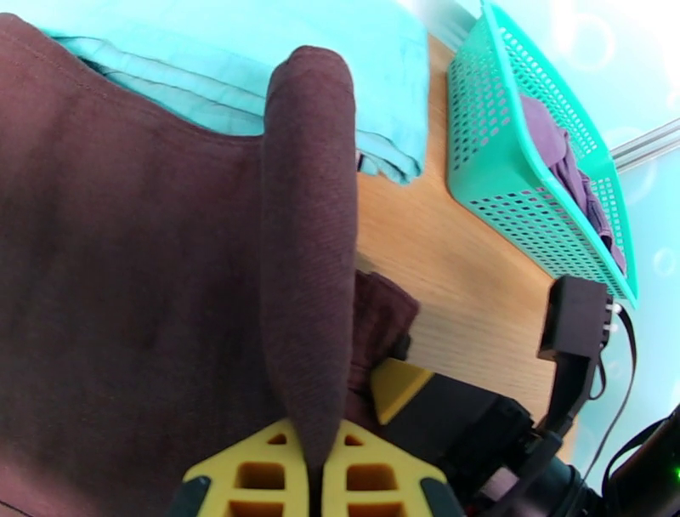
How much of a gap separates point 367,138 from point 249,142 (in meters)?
0.072

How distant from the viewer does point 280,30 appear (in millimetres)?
206

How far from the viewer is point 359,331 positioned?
0.180 meters

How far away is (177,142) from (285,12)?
5.57 inches

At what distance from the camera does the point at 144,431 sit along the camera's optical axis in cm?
13.7

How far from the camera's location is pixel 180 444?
0.468ft

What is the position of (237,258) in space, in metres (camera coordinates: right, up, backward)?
(-0.042, 0.002, -0.179)

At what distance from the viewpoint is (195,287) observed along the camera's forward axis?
6.55 inches

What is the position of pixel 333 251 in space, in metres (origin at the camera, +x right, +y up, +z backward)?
(0.003, 0.002, -0.075)

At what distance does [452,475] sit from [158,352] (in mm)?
145

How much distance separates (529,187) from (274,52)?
19.6cm

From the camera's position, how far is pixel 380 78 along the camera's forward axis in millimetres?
236

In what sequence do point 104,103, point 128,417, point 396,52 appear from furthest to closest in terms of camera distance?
point 396,52
point 104,103
point 128,417

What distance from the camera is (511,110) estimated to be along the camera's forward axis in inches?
7.46

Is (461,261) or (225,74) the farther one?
(461,261)

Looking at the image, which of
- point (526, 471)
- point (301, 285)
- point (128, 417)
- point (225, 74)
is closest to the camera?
point (301, 285)

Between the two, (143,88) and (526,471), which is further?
(143,88)

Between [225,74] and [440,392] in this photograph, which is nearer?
[440,392]

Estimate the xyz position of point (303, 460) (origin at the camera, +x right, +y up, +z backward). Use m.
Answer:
(-0.003, -0.041, -0.066)

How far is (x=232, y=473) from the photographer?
6.0cm

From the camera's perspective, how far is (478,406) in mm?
140

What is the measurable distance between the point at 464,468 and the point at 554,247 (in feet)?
0.816

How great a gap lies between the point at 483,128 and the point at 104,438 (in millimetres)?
317
